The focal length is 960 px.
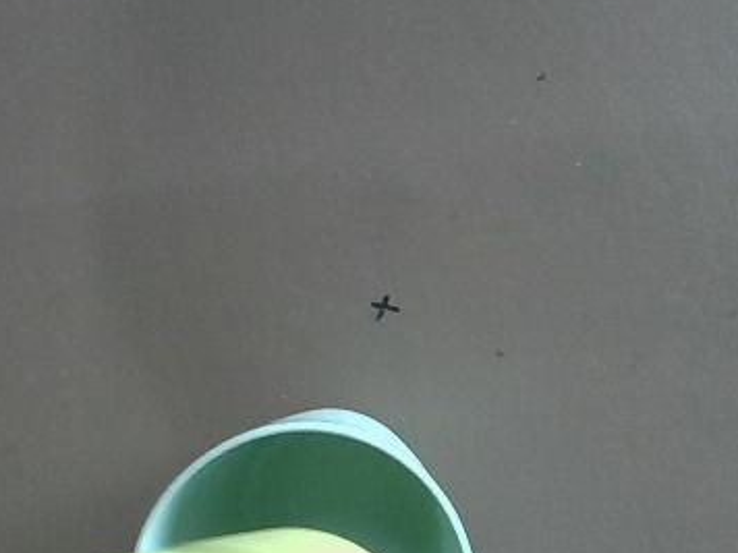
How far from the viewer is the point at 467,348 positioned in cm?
29.4

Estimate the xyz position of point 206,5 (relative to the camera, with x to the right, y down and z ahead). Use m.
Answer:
(-0.051, -0.084, 0.294)

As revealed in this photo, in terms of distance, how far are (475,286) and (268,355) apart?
0.220 feet

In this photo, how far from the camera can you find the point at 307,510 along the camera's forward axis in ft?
0.957

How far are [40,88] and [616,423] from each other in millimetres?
205

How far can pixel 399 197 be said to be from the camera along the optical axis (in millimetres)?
293

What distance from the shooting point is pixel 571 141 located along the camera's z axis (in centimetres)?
29.1

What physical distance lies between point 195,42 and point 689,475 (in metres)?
0.200

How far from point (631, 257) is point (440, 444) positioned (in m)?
0.081

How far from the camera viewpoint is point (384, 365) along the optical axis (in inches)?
11.61

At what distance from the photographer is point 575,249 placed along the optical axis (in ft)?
0.957

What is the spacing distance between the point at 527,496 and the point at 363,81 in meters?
0.136

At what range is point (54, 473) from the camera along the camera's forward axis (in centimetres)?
30.0

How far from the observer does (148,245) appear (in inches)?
11.67

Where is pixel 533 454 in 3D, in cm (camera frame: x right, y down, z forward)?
(5.0, 5.4, 29.4)

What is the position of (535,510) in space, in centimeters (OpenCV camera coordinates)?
(5.0, 7.1, 29.4)

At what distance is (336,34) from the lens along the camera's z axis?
292 millimetres

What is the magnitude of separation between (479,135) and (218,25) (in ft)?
0.288
